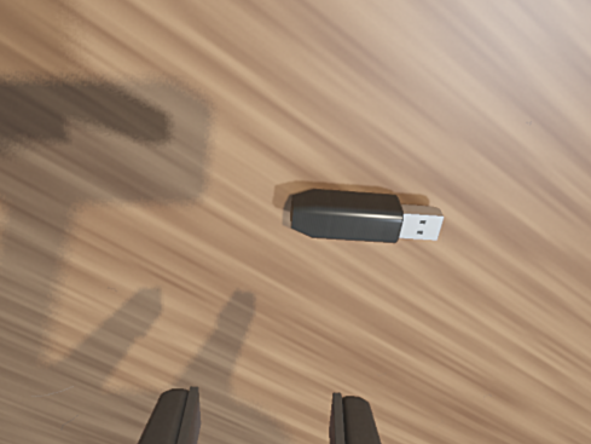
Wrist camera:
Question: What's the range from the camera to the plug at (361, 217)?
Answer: Roughly 15.7 cm from the viewpoint.

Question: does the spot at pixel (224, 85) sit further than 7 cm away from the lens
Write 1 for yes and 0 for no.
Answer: 1

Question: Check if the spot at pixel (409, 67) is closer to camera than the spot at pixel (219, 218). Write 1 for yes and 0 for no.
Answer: 1

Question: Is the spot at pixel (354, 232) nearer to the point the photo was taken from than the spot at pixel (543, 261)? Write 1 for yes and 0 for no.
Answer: 1

